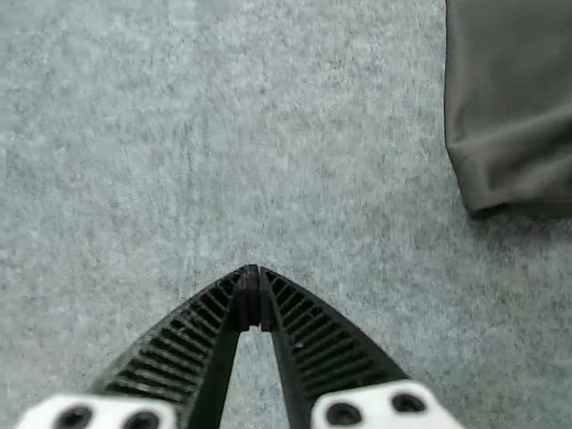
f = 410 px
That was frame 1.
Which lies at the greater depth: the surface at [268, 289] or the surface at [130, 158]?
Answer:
The surface at [130, 158]
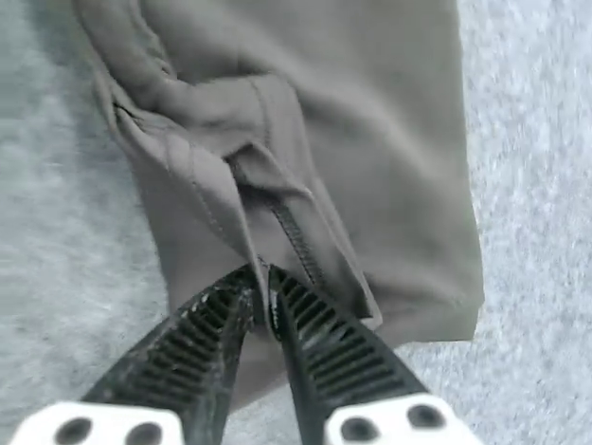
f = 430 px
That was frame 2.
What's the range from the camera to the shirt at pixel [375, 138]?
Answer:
17.8 cm
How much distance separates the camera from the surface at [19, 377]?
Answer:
16.4 cm
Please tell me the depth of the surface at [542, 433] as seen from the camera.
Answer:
29.1 cm
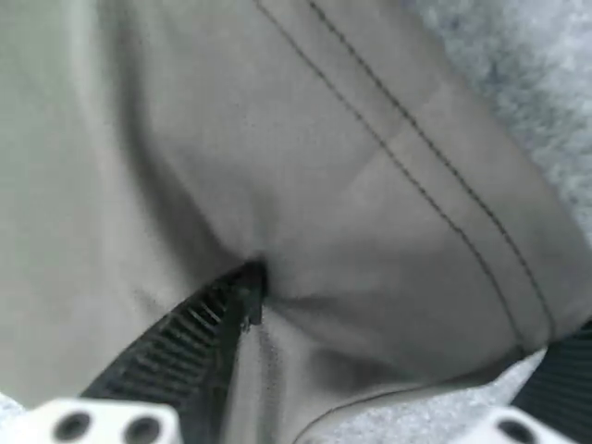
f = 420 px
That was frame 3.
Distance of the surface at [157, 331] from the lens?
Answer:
9.5 cm
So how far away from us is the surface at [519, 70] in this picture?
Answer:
8.6 cm
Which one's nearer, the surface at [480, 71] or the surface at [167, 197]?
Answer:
The surface at [480, 71]
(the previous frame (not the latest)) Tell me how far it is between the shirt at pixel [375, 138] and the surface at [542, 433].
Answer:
24.8 cm
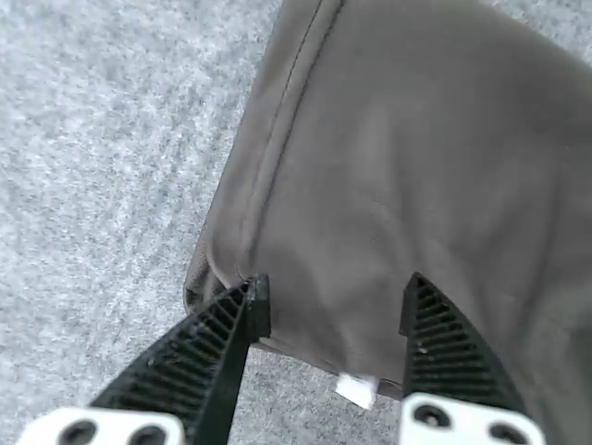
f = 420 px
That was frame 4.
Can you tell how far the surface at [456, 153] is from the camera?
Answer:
15.1 cm
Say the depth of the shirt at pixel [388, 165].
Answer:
15.1 cm
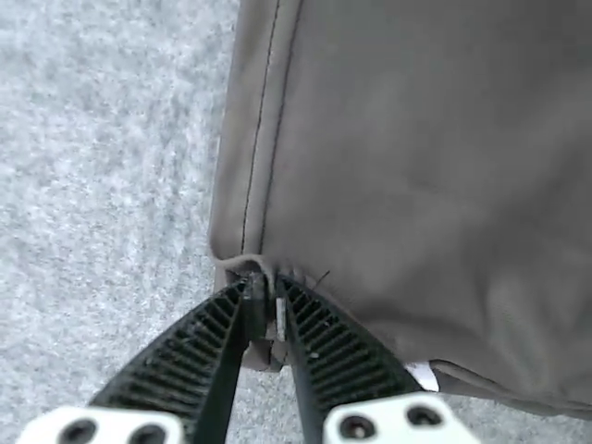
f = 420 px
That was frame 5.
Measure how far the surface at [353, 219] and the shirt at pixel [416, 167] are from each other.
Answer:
2.8 cm
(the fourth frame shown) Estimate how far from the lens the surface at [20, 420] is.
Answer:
19.3 cm
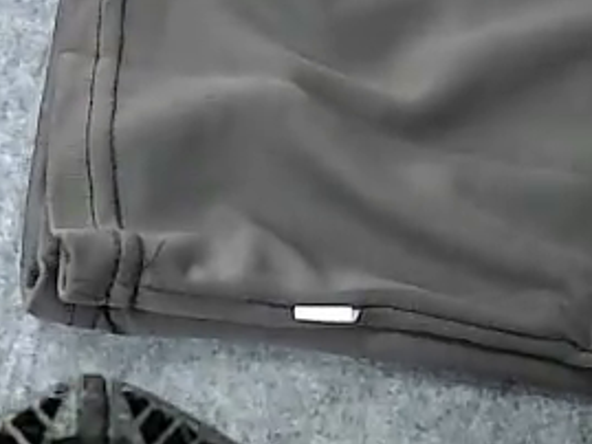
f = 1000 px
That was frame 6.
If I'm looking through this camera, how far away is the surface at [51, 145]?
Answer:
27.5 cm
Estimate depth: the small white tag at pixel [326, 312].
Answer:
26.2 cm
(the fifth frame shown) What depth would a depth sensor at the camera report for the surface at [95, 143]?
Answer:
14.4 cm
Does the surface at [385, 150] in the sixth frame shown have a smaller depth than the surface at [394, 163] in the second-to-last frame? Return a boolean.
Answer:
False
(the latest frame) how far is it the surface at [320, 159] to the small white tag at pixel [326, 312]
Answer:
4.3 cm
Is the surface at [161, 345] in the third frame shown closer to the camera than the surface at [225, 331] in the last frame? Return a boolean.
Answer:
True
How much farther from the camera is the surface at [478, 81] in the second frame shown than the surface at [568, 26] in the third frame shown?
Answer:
12.3 cm
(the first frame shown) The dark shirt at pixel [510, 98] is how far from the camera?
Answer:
25.7 cm
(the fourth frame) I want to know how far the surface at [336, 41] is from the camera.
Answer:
14.2 cm
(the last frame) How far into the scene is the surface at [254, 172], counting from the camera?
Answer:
27.4 cm
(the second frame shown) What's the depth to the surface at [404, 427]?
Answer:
7.4 cm
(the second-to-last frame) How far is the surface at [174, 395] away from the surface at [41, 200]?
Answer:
10.2 cm
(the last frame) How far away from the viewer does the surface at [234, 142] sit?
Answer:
27.7 cm
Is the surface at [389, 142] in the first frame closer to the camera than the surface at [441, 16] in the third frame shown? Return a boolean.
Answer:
False
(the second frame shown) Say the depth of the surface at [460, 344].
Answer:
24.2 cm
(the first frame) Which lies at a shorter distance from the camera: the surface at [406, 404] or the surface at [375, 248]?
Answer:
The surface at [406, 404]
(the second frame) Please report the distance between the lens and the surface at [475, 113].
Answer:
20.8 cm
